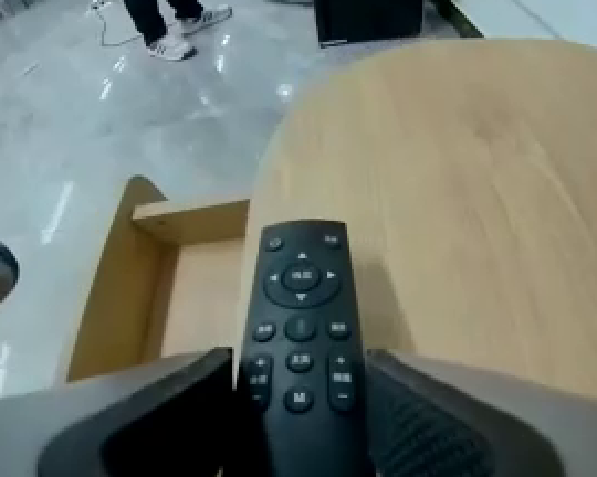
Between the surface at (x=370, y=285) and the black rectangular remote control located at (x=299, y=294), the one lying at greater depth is the surface at (x=370, y=285).
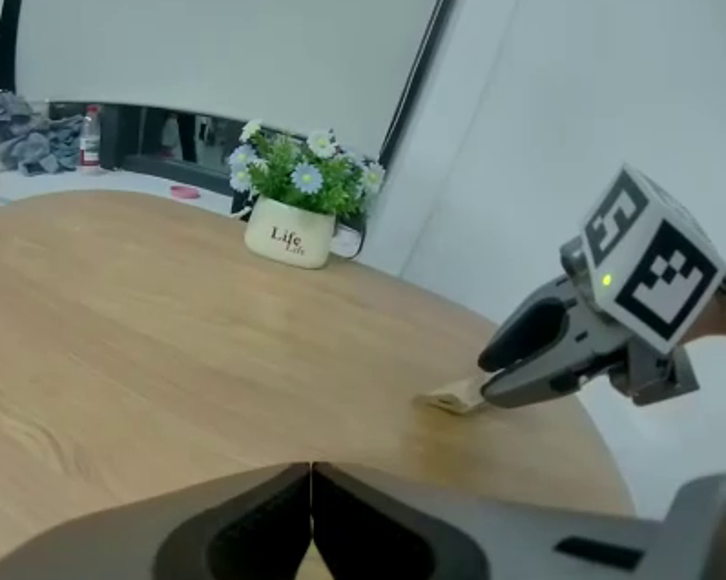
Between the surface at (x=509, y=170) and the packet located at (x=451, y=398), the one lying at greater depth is the surface at (x=509, y=170).
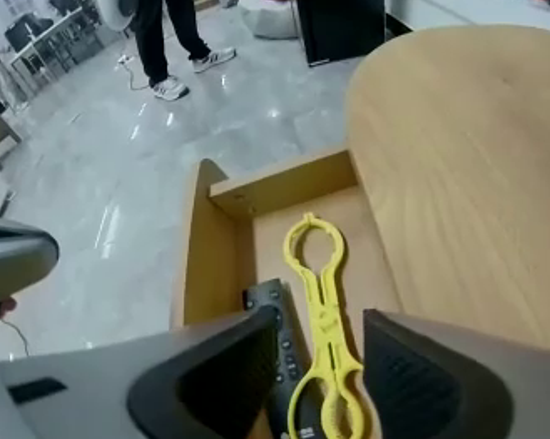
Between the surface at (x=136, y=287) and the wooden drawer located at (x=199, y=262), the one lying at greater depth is the surface at (x=136, y=287).
